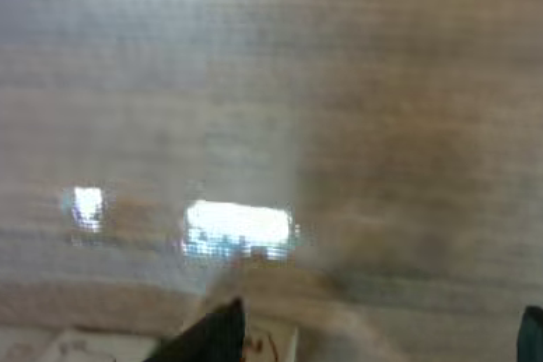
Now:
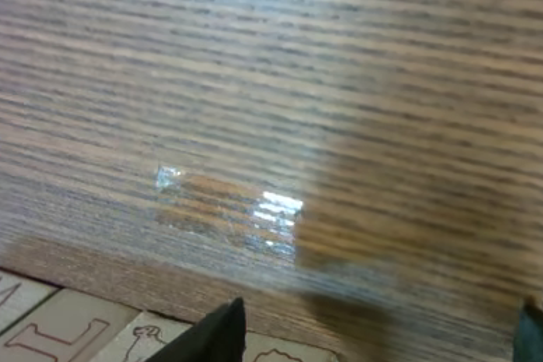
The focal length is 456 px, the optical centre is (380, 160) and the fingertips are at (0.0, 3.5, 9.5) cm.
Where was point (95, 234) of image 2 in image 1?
[5, 265]
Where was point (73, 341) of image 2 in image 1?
out of view
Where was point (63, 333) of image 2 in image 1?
out of view
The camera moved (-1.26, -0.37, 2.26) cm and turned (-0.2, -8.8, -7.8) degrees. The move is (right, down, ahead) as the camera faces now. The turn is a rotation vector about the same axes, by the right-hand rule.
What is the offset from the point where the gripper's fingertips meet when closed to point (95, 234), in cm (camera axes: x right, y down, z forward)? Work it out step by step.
Same point in image 1: (5, 265)
Lens distortion: small
With the camera's turn undone = (5, 265) rotated by (0.2, 8.8, 7.8) degrees = (101, 211)
Shift in y = 211 − 234 = -23 px
Pixels from centre = 211 − 160 = 51 px
Depth = (focal length × move down − pixels from centre × move ahead) / shift = (456 × (-0.37) − 51 × 2.26) / (-23) = (-168.72 − 115.26) / (-23) = -283.98 / (-23) = 12.3 cm
Right of the camera = (x − centre x) × depth / focal length = (95 − 380) × 12.3 / 456 = -7.7 cm
Down from the camera = (y − centre y) × depth / focal length = (234 − 160) × 12.3 / 456 = 2.0 cm
From the fingertips = (right, down, depth) − fingertips = (-7.7, 2.0, 12.3) − (0.0, 3.5, 9.5) = (-7.7, -1.5, 2.8) cm
Between the fingers? no
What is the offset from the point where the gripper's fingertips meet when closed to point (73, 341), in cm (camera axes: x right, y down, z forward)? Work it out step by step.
Same point in image 1: out of view, so can't triangulate
Depth ≈ 12.0 cm
Right of the camera = (x − centre x) × depth / focal length = (73 − 380) × 12.0 / 456 = -8.1 cm
Down from the camera = (y − centre y) × depth / focal length = (341 − 160) × 12.0 / 456 = 4.8 cm
From the fingertips = (right, down, depth) − fingertips = (-8.1, 4.8, 12.0) − (0.0, 3.5, 9.5) = (-8.1, 1.3, 2.5) cm
Between the fingers? no
